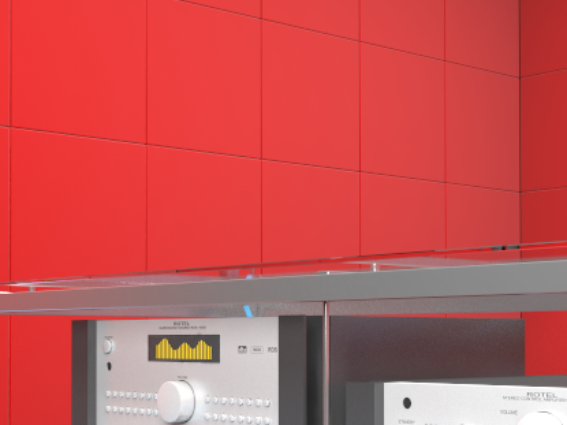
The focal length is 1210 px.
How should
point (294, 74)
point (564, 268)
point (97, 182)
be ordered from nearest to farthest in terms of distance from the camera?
point (564, 268) → point (97, 182) → point (294, 74)

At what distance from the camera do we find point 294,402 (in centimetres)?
121

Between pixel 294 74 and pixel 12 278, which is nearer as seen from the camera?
pixel 12 278

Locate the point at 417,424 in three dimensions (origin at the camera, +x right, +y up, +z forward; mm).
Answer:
(123, -195, 1106)

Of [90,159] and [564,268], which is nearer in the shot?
[564,268]

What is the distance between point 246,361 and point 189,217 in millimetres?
2812

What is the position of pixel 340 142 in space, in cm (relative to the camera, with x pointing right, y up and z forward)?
(22, 26, 460)

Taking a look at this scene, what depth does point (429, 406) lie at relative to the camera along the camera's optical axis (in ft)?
3.60

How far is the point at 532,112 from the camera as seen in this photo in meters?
5.31

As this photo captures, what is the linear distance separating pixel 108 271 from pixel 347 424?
9.07 ft

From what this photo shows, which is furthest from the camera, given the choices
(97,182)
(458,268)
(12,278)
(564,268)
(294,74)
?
(294,74)

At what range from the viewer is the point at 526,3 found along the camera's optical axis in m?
5.38

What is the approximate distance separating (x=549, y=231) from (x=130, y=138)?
6.81ft

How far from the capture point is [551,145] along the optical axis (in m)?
5.22

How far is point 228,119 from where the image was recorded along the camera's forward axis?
13.9ft

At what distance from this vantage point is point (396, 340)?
1300mm

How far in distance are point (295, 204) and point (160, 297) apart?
3.09 meters

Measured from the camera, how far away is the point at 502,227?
17.1 ft

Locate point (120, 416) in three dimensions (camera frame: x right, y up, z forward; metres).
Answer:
(-0.20, -0.25, 1.46)

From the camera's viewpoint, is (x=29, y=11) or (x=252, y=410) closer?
(x=252, y=410)

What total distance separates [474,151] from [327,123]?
0.86m

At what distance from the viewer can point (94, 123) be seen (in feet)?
12.7

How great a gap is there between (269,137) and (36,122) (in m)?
0.95
